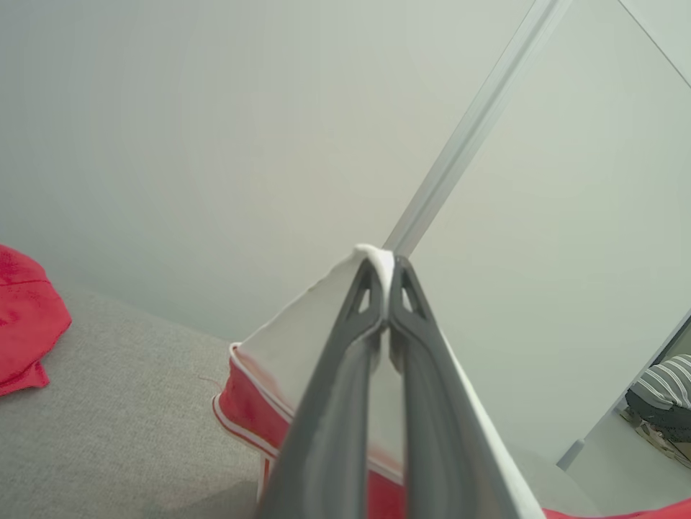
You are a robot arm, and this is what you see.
1. Estimate how far from the lens the seated person at (684, 392) is.
about 1941 millimeters
2. Along the viewing direction, how far away is the spot at pixel (39, 293)?
about 335 millimeters
3. What is the distance between the camera and the spot at pixel (689, 444)?
about 2002 millimeters
4. Estimate the camera's range to the spot at pixel (157, 375).
about 350 millimeters
